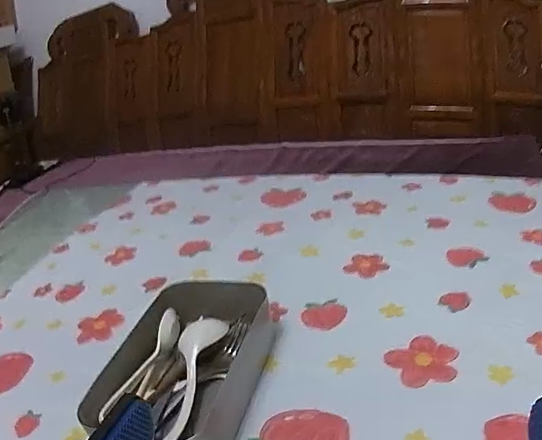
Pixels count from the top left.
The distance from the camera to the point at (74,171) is 175.0 cm.
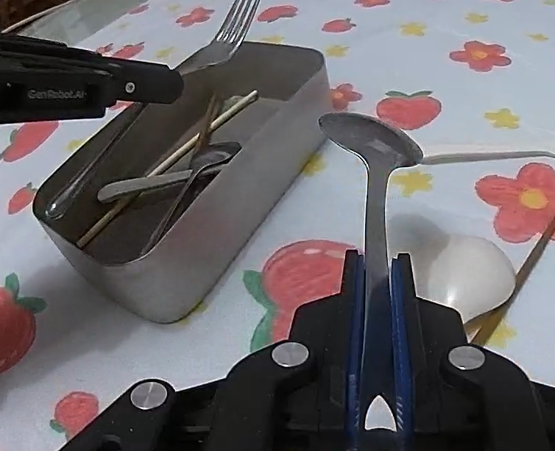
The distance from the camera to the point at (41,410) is 22.4 cm.
